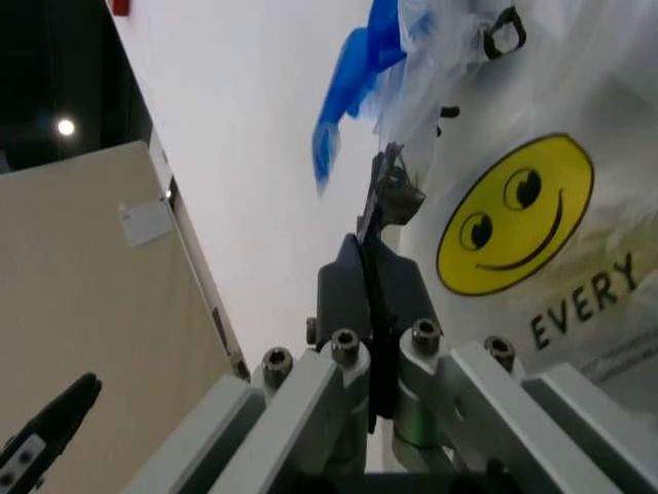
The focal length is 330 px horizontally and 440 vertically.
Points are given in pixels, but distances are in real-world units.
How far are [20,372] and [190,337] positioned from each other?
0.810 m

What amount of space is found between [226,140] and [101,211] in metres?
1.750

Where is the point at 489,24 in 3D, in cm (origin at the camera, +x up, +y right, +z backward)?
(14.8, 14.3, -28.9)

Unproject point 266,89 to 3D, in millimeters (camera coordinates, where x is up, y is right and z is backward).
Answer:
(210, -104, -577)

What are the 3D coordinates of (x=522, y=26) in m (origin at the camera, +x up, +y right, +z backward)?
(0.142, 0.166, -0.279)

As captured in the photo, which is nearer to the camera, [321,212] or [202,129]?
[321,212]

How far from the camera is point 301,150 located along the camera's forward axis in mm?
548

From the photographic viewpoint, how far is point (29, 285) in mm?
1729

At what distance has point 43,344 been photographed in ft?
5.557

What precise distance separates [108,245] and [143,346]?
0.503 metres

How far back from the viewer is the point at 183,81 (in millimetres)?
776

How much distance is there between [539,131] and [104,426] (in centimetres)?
212.0

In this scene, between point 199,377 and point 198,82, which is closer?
point 198,82

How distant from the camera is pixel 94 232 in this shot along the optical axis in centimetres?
195.8

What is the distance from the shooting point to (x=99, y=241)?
6.429ft

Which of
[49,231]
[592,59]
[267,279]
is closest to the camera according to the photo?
[592,59]

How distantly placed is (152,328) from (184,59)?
5.196 feet

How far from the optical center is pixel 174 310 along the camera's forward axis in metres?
2.093

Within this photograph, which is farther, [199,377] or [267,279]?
[199,377]

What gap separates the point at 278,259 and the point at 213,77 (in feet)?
1.028

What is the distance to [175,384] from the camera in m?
1.978

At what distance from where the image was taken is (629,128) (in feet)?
0.785

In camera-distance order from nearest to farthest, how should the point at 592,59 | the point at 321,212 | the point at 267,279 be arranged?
the point at 592,59
the point at 321,212
the point at 267,279
